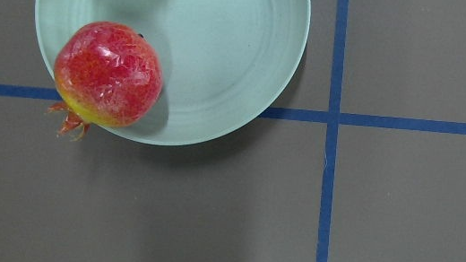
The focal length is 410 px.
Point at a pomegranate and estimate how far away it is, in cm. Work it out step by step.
Pixel: (107, 74)
Endpoints: (87, 24), (114, 126)
Size in the image = √((114 - 87)² + (126 - 24)²) = 106 px
Real size ≈ 7.8 cm
Depth = focal length · real size / size in the image = 410 · 7.8 / 106 = 30.2 cm
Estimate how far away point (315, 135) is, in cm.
37.4
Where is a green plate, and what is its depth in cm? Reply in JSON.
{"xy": [223, 11], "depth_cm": 37.3}
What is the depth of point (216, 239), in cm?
36.8
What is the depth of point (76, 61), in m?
0.294
